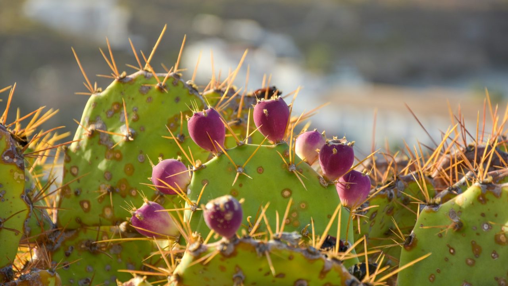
Measured end to end, the purple cactus fruit at (153,221) is approximately 5.0 cm.
To fit around the purple cactus fruit at (153,221), the fingers should spread 3.3 cm.
Of the shadowed cactus pad at (123,145) and the purple cactus fruit at (153,221), the one sitting further away is the shadowed cactus pad.
